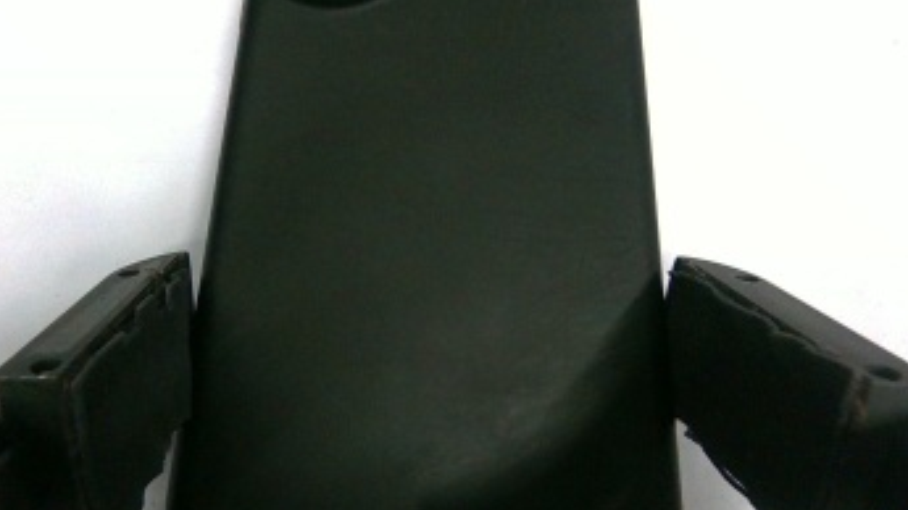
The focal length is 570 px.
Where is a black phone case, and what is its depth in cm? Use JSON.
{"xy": [425, 437], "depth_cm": 8.1}
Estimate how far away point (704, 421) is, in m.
0.077
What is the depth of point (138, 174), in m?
0.110
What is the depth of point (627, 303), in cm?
8.6
